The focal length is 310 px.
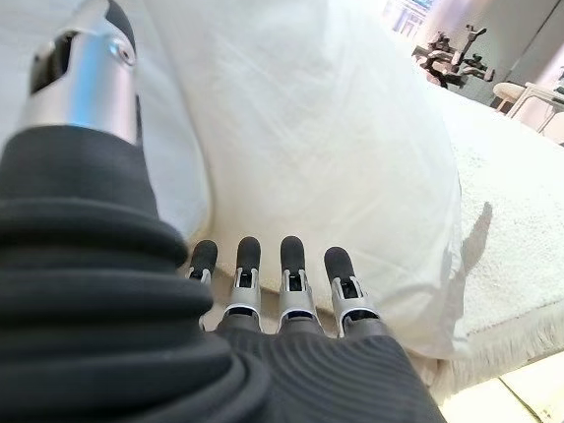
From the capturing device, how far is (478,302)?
1.307 feet

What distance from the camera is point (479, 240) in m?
0.427

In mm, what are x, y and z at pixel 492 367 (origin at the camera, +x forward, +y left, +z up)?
(412, -243, -181)

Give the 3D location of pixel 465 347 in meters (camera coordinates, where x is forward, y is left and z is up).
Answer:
(0.340, -0.176, -0.132)

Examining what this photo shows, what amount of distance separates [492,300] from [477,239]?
7.3 cm

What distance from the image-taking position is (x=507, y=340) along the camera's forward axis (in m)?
0.428

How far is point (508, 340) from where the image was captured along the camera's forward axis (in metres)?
0.430

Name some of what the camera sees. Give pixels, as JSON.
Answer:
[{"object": "bedspread", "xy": [526, 234]}, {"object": "pillow", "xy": [329, 147]}, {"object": "table", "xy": [545, 97]}]

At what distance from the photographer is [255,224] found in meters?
0.220

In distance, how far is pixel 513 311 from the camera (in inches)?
17.09

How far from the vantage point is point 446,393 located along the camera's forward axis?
1.178 feet

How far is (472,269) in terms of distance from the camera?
0.406 m
